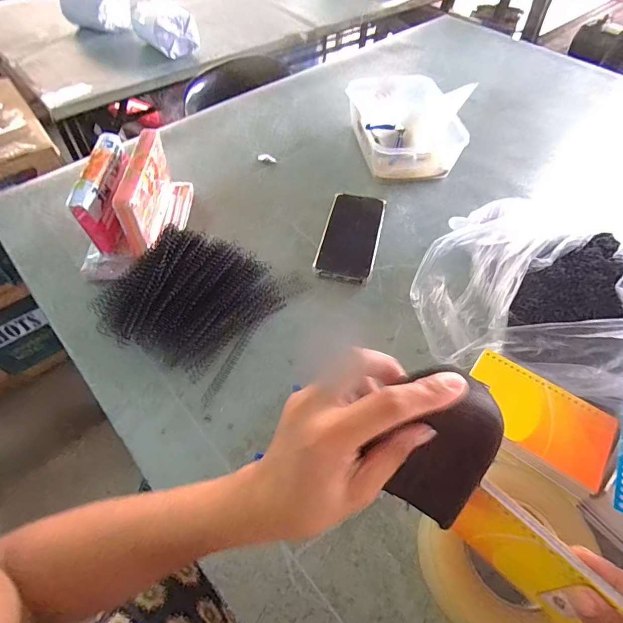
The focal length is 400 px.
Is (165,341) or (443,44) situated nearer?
(165,341)

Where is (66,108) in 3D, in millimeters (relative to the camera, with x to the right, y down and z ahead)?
(-735, -608, 1189)

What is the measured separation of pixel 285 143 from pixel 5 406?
1428mm

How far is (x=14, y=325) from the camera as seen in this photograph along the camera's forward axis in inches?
47.57

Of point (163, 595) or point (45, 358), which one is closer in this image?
point (163, 595)

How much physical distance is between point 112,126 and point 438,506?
157.3 centimetres

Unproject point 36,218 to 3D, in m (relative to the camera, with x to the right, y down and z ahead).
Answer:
(-0.461, -0.157, 0.666)

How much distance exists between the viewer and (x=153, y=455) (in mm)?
405

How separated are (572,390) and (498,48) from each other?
99.5cm

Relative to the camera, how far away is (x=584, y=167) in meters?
0.716

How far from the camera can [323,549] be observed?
0.359 meters

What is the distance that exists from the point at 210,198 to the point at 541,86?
803 mm

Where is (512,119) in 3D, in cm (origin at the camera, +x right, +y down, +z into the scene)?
(41.5, -39.5, 81.6)

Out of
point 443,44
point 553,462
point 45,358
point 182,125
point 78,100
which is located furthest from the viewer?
point 45,358

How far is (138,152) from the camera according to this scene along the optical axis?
20.80 inches

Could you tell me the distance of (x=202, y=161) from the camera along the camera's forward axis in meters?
0.710

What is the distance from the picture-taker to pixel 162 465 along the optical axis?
0.400 meters

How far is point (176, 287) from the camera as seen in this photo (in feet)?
1.591

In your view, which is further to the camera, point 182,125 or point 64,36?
point 64,36

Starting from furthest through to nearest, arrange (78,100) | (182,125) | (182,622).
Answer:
(78,100), (182,125), (182,622)

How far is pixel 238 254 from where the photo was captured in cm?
54.1

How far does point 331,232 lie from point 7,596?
1.641 feet

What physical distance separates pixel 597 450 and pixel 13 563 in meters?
0.462
